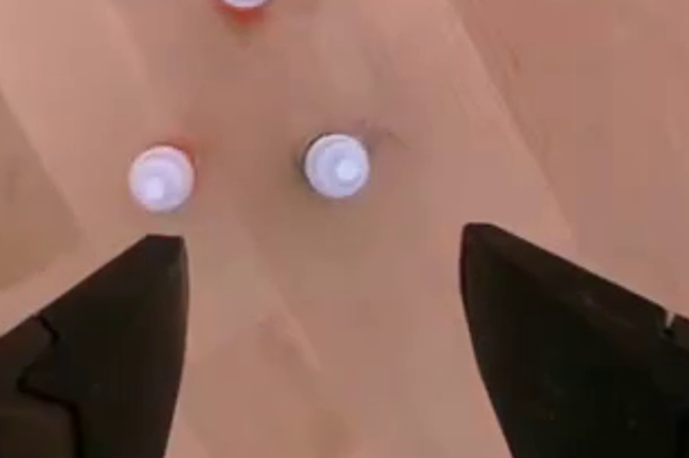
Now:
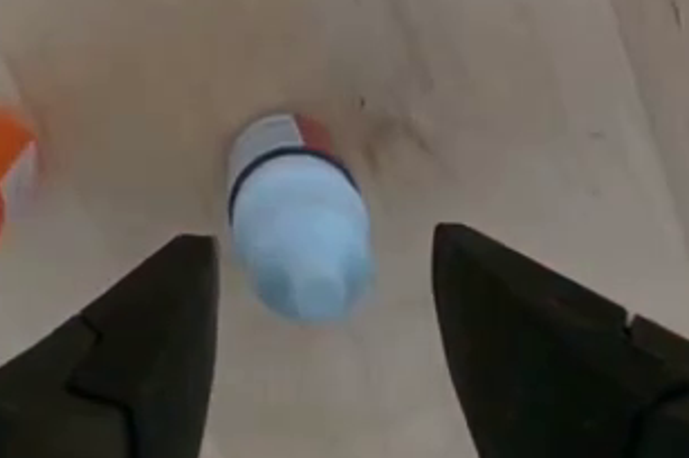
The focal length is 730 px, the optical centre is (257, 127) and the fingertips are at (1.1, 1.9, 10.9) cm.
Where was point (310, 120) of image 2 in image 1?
[339, 132]
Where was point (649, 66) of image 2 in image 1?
[511, 95]
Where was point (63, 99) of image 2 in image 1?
[211, 134]
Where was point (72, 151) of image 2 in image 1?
[218, 157]
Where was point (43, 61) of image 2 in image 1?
[199, 114]
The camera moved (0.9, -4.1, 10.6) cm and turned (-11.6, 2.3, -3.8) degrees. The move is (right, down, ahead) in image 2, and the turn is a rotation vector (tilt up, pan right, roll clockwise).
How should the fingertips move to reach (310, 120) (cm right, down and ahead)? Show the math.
Same point in image 1: (339, 132)
Lens distortion: small
With the camera's turn undone = (339, 132) rotated by (11.6, -2.3, 3.8) degrees = (315, -13)
Shift in y = -13 - 120 = -133 px
Pixels from centre = -13 - 127 = -140 px
Depth = (focal length · move down - pixels from centre · move ahead) / shift = (730 · (-4.1) - (-140) · 10.6) / (-133) = (-2993 - (-1484)) / (-133) = -1509 / (-133) = 11.3 cm
Right of the camera = (x - centre x) · depth / focal length = (310 - 257) · 11.3 / 730 = 0.8 cm
Down from the camera = (y - centre y) · depth / focal length = (120 - 127) · 11.3 / 730 = -0.1 cm
From the fingertips = (right, down, depth) - fingertips = (0.8, -0.1, 11.3) - (1.1, 1.9, 10.9) = (-0.3, -2.0, 0.4) cm
If I closed now, would that point be between the fingertips? maybe
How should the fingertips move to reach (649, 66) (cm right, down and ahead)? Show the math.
Same point in image 1: (511, 95)
Lens distortion: small
With the camera's turn undone = (511, 95) rotated by (11.6, -2.3, 3.8) degrees = (492, -38)
Shift in x = 492 - 649 = -157 px
Pixels from centre = 492 - 257 = 235 px
Depth = (focal length · move right - pixels from centre · move ahead) / shift = (730 · 0.9 - 235 · 10.6) / (-157) = (657 - 2491) / (-157) = -1834 / (-157) = 11.7 cm
Right of the camera = (x - centre x) · depth / focal length = (649 - 257) · 11.7 / 730 = 6.3 cm
Down from the camera = (y - centre y) · depth / focal length = (66 - 127) · 11.7 / 730 = -1.0 cm
From the fingertips = (right, down, depth) - fingertips = (6.3, -1.0, 11.7) - (1.1, 1.9, 10.9) = (5.2, -2.9, 0.8) cm
If I closed now, would that point be between the fingertips? no
